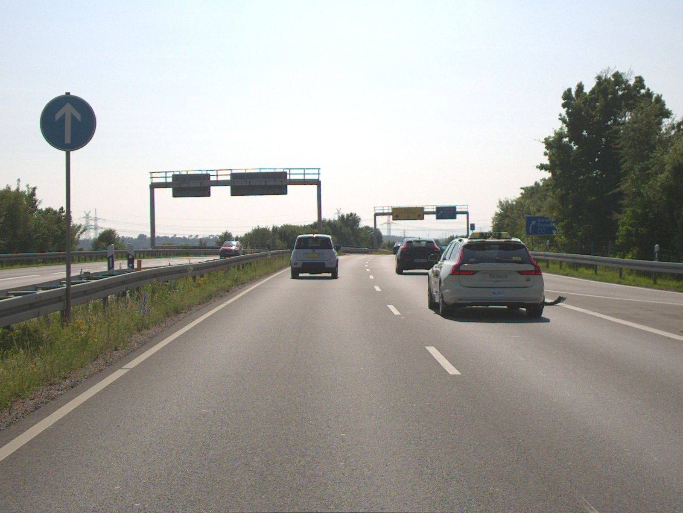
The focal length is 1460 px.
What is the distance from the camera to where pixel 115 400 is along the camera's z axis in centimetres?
1299

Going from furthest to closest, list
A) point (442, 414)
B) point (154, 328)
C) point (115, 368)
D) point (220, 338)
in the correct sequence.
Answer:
point (154, 328), point (220, 338), point (115, 368), point (442, 414)

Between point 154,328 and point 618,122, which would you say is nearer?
point 154,328

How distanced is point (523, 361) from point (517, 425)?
219 inches

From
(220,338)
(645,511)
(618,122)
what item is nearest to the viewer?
(645,511)

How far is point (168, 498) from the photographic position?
27.4ft

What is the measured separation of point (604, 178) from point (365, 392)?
2223 inches

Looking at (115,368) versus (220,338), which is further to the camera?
(220,338)

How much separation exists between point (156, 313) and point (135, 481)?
1454cm

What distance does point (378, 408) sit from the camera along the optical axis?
12557 millimetres

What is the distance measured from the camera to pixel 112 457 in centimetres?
977

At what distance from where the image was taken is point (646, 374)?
1565 centimetres

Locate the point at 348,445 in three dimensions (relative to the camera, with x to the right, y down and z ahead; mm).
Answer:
(48, 1343, 10465)

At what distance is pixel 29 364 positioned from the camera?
1448 centimetres

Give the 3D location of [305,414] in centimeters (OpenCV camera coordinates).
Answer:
(-29, 130, 1213)

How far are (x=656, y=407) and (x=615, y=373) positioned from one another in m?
2.85

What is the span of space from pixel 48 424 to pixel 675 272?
4342 cm

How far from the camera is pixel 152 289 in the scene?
27339mm

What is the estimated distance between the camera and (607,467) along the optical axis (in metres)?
9.55

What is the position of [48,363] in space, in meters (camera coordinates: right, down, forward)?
(-2.99, 1.08, 14.85)

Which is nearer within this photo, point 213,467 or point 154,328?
point 213,467

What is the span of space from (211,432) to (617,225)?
5983 cm

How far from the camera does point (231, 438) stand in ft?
35.3
